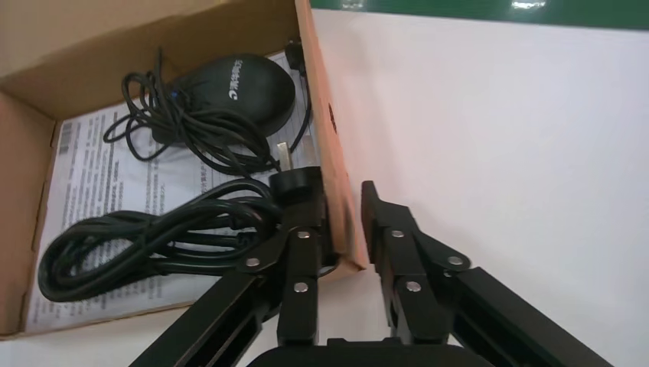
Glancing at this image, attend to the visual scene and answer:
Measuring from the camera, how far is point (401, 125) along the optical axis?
0.693 feet

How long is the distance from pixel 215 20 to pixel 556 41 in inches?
8.49

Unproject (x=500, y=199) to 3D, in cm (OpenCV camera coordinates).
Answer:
(9.5, 0.7, 18.3)

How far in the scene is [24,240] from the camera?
215mm

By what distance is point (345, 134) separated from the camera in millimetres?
219

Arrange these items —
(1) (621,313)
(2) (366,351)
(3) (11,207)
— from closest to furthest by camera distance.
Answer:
(2) (366,351) < (1) (621,313) < (3) (11,207)

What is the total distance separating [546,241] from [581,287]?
0.026 metres

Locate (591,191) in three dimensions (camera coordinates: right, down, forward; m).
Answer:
(0.139, 0.002, 0.173)

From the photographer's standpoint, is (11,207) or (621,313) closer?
(621,313)

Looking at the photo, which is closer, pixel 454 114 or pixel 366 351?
pixel 366 351

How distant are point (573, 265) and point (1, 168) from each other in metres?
0.340

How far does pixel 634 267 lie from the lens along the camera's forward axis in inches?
6.22

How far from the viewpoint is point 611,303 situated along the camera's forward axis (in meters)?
0.156

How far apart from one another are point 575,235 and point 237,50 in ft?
0.783

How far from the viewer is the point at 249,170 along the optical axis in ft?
0.651

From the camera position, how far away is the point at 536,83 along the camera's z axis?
19.8 cm

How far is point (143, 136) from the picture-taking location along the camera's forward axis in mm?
234

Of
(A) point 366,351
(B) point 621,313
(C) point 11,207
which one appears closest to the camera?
(A) point 366,351

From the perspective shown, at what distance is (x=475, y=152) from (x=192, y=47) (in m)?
0.200

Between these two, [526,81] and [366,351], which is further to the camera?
[526,81]

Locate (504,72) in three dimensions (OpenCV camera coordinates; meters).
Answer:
(0.110, -0.071, 0.205)

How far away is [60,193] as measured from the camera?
237mm
